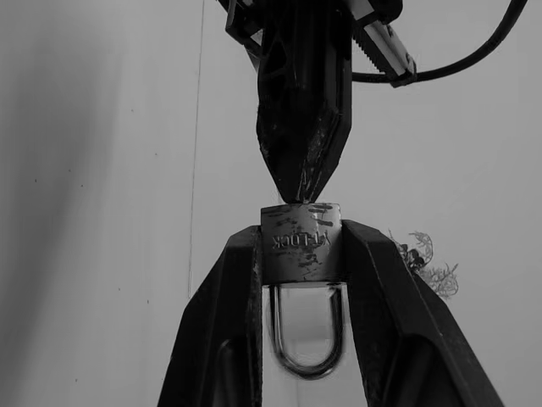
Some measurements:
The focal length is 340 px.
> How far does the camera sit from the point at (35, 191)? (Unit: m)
Approximately 0.173 m
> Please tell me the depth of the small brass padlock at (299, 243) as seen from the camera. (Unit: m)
Approximately 0.090 m
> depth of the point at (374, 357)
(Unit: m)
Approximately 0.069 m
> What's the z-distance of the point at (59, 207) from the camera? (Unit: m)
Approximately 0.185 m
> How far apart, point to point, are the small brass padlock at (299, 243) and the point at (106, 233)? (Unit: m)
Approximately 0.169 m
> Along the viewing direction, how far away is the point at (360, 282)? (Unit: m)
Approximately 0.079 m
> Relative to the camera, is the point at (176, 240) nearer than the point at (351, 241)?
No
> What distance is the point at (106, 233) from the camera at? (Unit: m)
Approximately 0.215 m
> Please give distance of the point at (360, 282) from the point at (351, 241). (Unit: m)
Approximately 0.013 m
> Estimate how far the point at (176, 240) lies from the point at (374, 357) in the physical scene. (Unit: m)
Approximately 0.243 m
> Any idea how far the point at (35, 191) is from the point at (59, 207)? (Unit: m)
Approximately 0.015 m
